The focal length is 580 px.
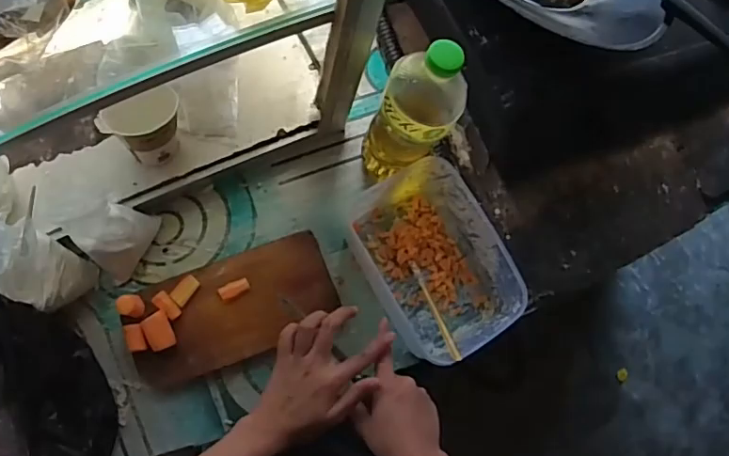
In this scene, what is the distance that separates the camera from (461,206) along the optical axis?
25.03 inches

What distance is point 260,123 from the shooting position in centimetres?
64.4

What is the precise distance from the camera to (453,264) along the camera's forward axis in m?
0.671

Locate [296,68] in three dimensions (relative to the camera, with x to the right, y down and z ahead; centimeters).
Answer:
(-7.5, -18.8, 66.2)

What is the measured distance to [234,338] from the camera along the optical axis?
600mm

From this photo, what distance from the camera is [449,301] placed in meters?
0.660

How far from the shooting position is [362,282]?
65.3 centimetres

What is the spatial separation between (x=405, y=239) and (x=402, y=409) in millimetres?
219

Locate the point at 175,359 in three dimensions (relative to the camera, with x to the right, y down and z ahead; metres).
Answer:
(-0.198, 0.140, 0.579)

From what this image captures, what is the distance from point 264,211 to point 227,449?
295 millimetres

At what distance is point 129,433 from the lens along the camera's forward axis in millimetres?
568

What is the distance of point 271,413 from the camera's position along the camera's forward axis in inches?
18.95

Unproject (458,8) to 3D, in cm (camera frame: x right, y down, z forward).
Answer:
(12.2, -25.6, 65.1)

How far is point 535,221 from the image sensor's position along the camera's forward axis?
0.697 meters
